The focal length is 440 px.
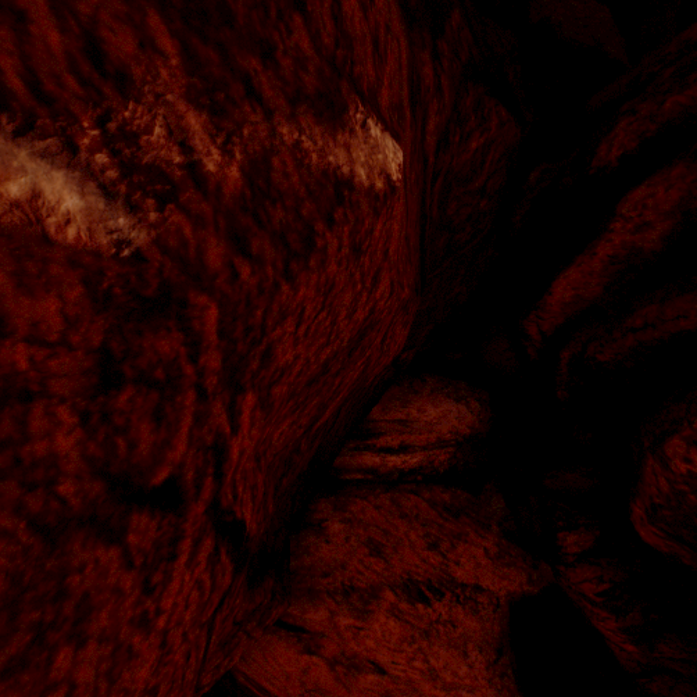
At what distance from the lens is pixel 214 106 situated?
1943 millimetres

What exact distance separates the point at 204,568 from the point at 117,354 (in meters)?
1.53

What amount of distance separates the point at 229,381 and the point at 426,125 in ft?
11.2

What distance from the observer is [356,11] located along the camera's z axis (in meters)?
2.70

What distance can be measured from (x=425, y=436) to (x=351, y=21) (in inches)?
247

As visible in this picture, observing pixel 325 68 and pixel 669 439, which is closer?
pixel 325 68

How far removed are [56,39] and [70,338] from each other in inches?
40.8

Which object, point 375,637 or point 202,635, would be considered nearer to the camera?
point 202,635

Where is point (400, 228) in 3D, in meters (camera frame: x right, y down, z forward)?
(0.39, -0.91, 3.26)

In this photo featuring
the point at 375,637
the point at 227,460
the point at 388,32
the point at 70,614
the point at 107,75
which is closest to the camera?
the point at 107,75

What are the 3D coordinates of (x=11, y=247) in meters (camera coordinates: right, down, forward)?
(-1.01, -0.31, 1.36)

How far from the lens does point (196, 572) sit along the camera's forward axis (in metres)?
2.58

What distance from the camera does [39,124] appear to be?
4.76 feet

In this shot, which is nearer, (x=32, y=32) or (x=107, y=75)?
(x=32, y=32)

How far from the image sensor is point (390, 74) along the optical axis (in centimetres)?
321

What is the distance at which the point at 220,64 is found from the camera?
196cm

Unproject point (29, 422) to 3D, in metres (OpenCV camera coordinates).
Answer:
(-1.09, 0.25, 1.58)

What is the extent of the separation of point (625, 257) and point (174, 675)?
19.5 feet

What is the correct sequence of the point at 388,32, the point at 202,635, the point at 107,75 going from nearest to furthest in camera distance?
1. the point at 107,75
2. the point at 388,32
3. the point at 202,635

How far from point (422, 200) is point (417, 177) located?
571 mm

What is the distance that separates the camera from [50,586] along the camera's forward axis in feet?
5.78

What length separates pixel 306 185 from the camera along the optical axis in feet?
7.76

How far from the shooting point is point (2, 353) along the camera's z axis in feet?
4.69
